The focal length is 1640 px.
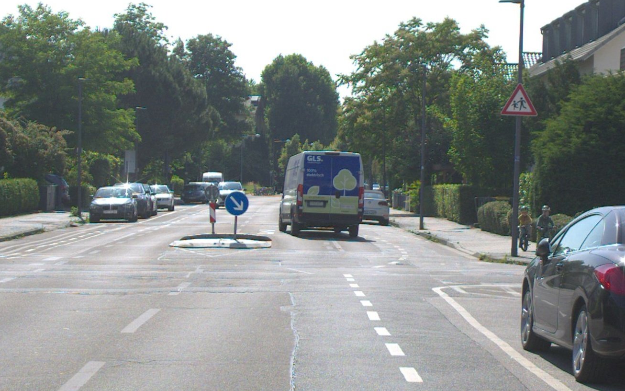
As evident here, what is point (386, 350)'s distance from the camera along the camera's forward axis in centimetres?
1466

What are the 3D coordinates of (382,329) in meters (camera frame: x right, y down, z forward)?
(0.72, 1.38, 16.92)

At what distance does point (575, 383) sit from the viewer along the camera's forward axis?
12775 millimetres

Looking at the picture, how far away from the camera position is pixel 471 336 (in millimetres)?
16570

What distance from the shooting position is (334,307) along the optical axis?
1966 centimetres

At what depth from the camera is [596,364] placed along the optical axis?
42.3ft

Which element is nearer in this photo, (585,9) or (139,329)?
(139,329)

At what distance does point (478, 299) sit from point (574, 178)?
919 inches

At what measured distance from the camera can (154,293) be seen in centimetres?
2208

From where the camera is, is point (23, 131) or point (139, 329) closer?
point (139, 329)

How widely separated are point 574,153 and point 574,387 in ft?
108

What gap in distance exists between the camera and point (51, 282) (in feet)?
79.3

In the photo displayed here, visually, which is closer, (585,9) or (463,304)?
(463,304)

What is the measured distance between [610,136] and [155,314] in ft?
91.2

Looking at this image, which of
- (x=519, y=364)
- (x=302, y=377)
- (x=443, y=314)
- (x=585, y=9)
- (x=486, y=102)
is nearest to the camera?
(x=302, y=377)

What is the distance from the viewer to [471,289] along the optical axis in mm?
24360

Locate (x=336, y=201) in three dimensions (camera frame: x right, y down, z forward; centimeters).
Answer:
(72, 19, 4810)

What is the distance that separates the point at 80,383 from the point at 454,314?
27.0ft

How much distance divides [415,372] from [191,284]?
11.3 meters

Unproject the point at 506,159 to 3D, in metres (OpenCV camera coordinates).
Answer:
(7.81, -1.42, 66.25)

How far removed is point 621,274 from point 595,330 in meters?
0.69

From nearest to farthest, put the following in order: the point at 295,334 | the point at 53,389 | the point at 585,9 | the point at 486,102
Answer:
the point at 53,389 → the point at 295,334 → the point at 486,102 → the point at 585,9

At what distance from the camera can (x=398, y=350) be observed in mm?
14691
